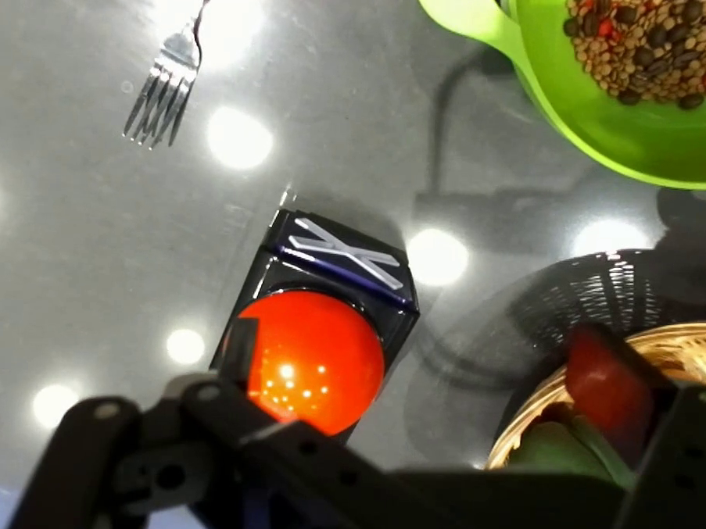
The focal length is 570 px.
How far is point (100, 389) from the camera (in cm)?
44.1
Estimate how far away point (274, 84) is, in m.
0.343
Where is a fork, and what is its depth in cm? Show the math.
Position in the image: (167, 86)
Edges: (153, 62), (194, 81)
Size in the image = √((194 - 153)² + (81 - 62)²) = 45 px
True size ≈ 2.7 cm
Distance from the camera = focal length · true size / size in the image = 570 · 2.7 / 45 = 34.2 cm
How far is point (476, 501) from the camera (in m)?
0.089
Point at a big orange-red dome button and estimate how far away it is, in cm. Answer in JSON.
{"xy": [320, 360], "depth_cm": 29.2}
